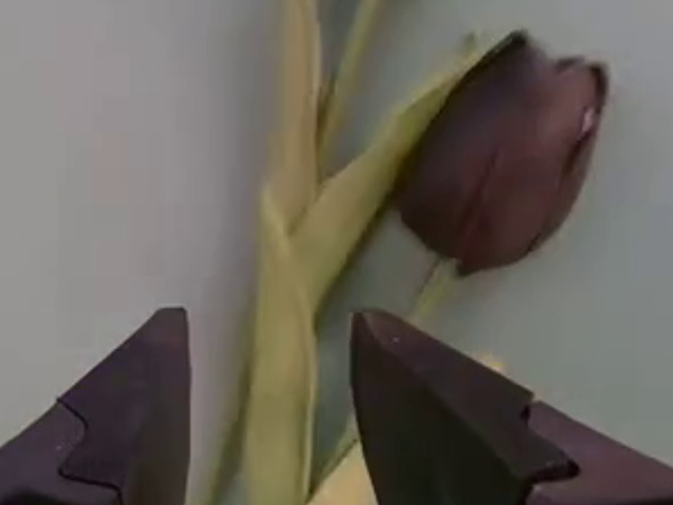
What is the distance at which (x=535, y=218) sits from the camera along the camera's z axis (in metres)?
0.147

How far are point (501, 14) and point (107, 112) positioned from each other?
103 mm

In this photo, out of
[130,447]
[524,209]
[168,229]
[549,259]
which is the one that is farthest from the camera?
[168,229]

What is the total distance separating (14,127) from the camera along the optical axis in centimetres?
20.1

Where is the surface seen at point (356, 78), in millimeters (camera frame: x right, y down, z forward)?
(4, -41, 174)

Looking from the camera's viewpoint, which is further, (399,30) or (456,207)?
(399,30)

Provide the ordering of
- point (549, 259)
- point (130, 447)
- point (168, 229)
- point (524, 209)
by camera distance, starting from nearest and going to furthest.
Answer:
point (130, 447) < point (524, 209) < point (549, 259) < point (168, 229)

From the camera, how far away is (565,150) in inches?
5.69

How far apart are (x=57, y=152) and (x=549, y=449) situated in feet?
0.546

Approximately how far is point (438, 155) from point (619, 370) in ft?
0.194

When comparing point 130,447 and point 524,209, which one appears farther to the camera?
point 524,209

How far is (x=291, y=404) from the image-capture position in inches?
6.36

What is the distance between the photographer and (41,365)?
199mm

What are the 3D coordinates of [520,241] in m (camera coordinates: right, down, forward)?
(0.035, -0.002, 0.149)

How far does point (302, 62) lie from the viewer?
0.533 feet

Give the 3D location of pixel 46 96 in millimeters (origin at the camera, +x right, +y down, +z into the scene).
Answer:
(-83, -45, 198)

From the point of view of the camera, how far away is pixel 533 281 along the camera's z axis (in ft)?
0.548

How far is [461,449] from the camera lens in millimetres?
74

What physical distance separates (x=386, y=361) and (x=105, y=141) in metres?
0.131

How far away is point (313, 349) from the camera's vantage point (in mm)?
161

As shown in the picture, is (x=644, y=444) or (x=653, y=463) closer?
(x=653, y=463)

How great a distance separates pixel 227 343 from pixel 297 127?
0.190 ft
